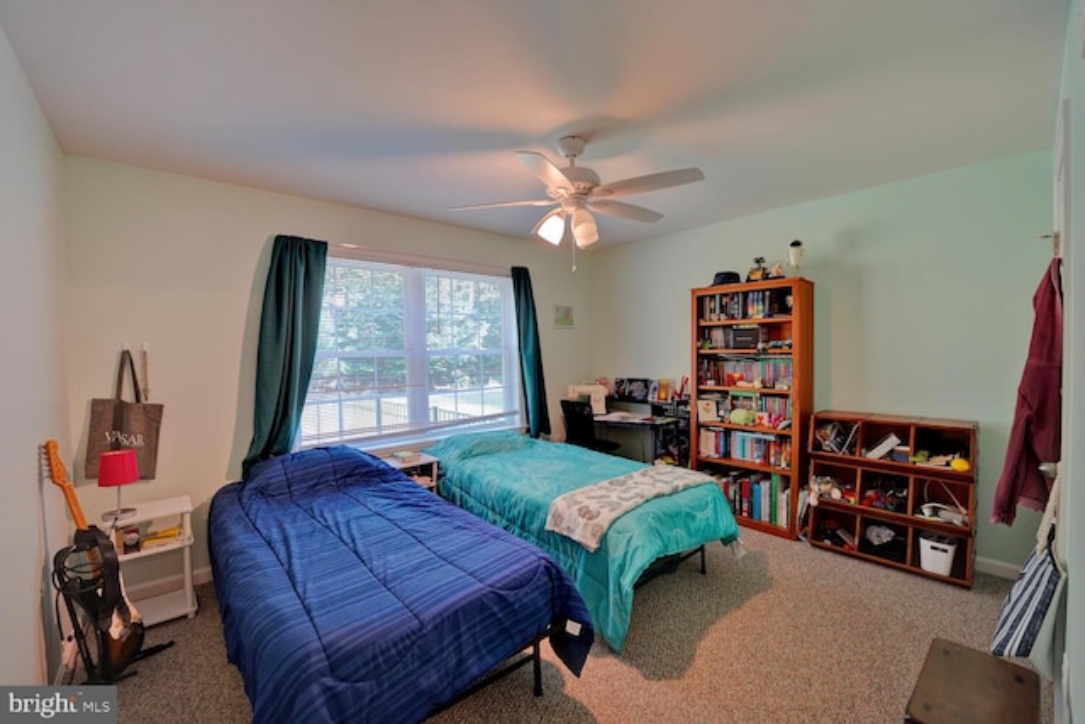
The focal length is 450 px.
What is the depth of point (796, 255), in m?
3.385
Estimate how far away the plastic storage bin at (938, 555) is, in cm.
273.8
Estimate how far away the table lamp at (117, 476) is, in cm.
224.8
